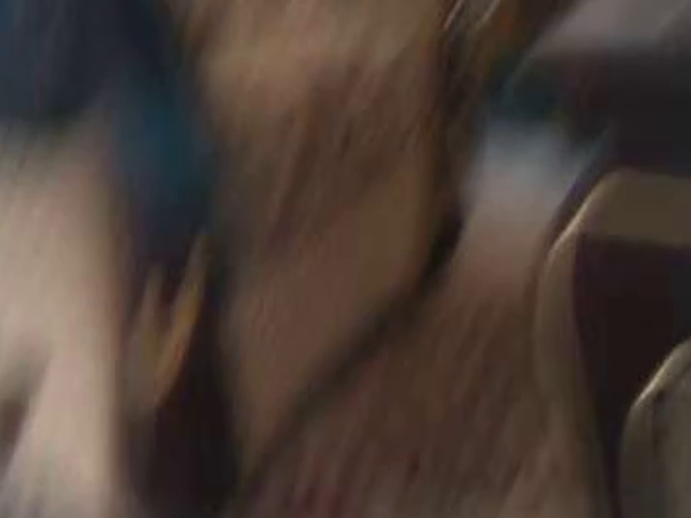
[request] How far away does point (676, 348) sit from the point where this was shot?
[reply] roughly 20.3 inches
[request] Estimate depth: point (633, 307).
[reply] roughly 20.5 inches
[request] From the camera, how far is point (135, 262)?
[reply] roughly 24.3 inches
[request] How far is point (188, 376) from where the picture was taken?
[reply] roughly 28.1 inches
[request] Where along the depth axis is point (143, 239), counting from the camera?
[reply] roughly 24.4 inches
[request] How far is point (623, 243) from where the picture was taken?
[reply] roughly 20.2 inches
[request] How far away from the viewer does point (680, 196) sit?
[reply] roughly 18.9 inches
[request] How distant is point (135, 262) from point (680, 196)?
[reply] roughly 18.6 inches
